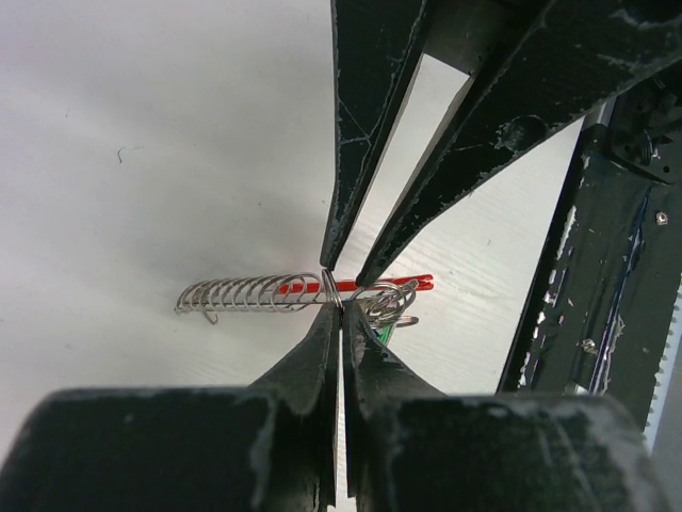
The distance between the lens and pixel <469, 166> is 95 mm.
The distance of pixel <4, 147> from pixel <169, 20> is about 134 mm.
The range from the camera to pixel <64, 17> is 269 mm.
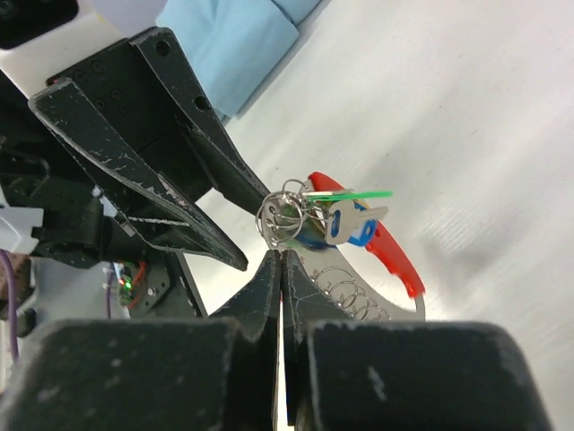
The distance between the lens and pixel <388, 392> is 31 mm.
The distance of pixel <388, 392> from pixel <81, 293> is about 689 mm.
The range from the camera to pixel <126, 289> is 495 mm.
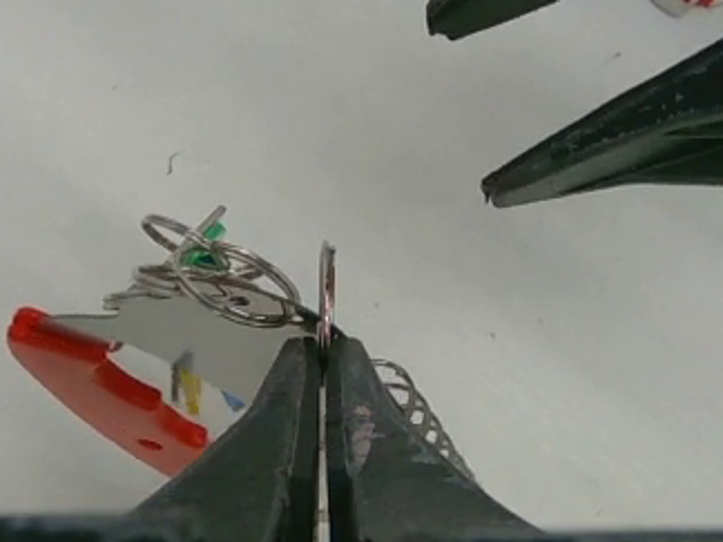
The distance between the lens and pixel <197, 21> is 360 mm.
The distance of pixel <193, 21> from pixel <266, 3> is about 34 mm.
The range from the camera to pixel <266, 3> is 371 mm.
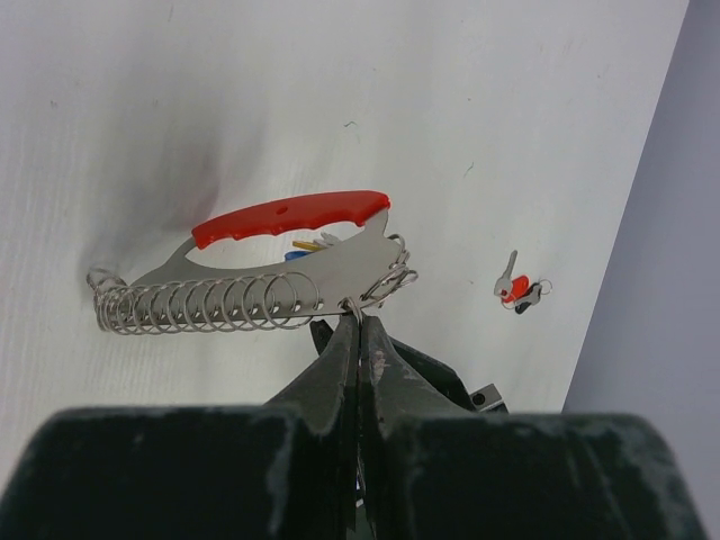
The distance between the lens and pixel <492, 110> is 385 mm.
The distance of pixel <89, 360> from pixel <343, 118> is about 209 mm.
The range from the camera to pixel <276, 360> is 309 mm.
